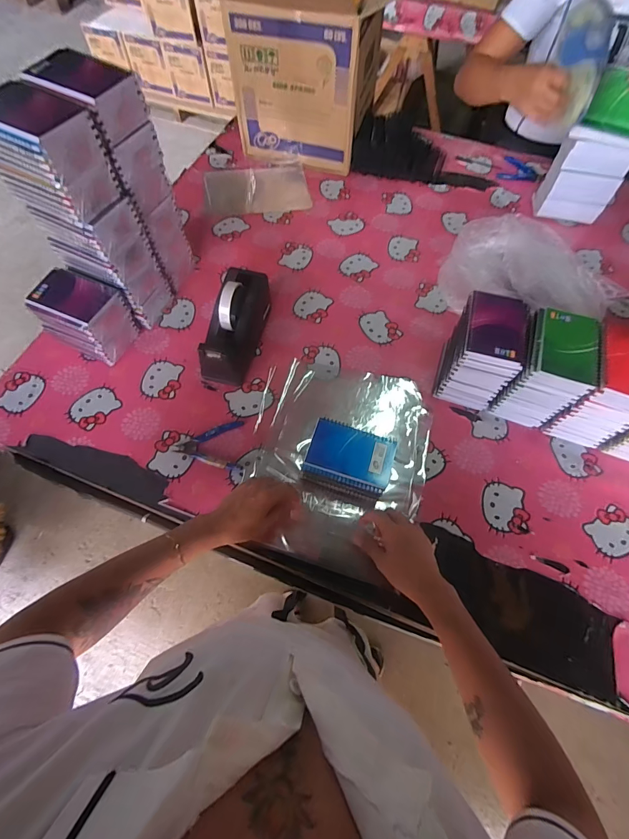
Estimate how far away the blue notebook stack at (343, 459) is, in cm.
59.9
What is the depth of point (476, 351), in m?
0.59
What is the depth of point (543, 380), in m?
0.57
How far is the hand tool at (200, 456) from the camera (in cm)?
62.4
